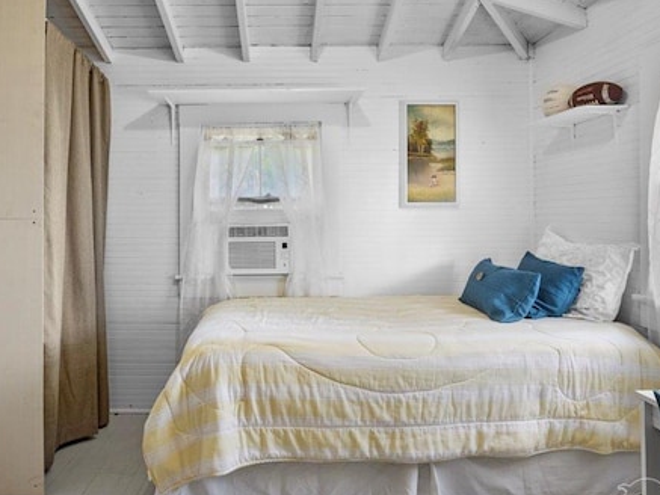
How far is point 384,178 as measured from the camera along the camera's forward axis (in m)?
3.82

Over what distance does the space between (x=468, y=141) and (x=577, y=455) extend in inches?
85.9

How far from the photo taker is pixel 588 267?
115 inches

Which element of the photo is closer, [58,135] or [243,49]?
[58,135]

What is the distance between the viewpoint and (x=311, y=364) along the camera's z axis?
219 cm

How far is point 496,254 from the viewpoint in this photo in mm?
3908

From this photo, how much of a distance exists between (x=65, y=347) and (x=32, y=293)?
25.6 inches

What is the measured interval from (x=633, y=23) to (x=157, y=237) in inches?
119

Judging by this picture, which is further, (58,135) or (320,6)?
(320,6)

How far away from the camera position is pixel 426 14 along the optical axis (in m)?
3.48

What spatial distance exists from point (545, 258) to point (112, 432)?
2800 millimetres

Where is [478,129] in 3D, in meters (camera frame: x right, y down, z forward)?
(1.01, -0.82, 3.87)

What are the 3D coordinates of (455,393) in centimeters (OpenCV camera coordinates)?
(50, 59, 225)

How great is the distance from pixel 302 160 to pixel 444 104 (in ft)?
3.51

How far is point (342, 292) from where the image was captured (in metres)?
3.77

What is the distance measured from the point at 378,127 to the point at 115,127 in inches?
71.8

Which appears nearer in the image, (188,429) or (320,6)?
(188,429)

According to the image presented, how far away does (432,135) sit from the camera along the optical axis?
384cm

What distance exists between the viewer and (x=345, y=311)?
304 cm

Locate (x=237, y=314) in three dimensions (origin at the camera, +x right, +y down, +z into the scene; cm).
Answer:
(-49, 36, 283)

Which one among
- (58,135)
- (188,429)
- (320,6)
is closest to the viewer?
(188,429)

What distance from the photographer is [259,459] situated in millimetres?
2134

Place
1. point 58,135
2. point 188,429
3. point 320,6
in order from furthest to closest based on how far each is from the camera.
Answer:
point 320,6, point 58,135, point 188,429
